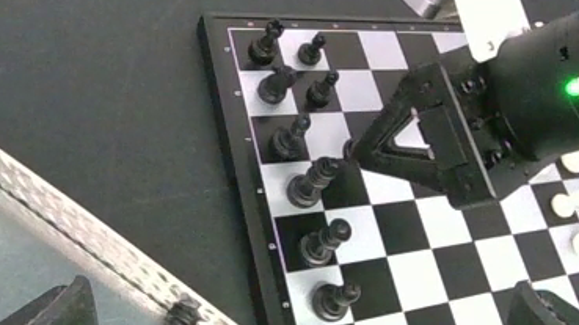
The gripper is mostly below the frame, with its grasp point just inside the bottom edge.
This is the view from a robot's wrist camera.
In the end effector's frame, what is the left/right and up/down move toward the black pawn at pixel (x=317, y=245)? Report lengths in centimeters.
0.5 centimeters to the right / 13.5 centimeters down
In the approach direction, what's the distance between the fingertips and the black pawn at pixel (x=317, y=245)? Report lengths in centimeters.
19.2 centimeters
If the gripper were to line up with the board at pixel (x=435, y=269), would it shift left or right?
Right
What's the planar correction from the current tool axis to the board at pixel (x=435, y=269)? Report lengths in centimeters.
7.5 centimeters to the right / 16.9 centimeters down
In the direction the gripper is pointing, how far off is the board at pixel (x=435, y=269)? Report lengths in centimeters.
21.4 centimeters
